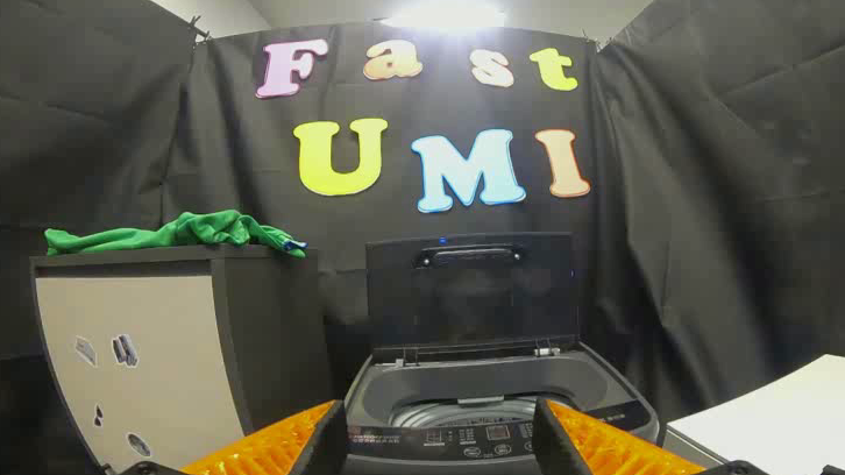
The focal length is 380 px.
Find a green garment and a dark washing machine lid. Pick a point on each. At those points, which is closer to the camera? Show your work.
Green garment: at (224, 227), depth ≈ 33.6 cm
Dark washing machine lid: at (471, 295), depth ≈ 63.3 cm
Comparison: 33.6 < 63.3
Closer to the camera: green garment
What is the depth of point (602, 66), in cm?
138.7
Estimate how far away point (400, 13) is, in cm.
232.1
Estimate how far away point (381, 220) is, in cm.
119.6
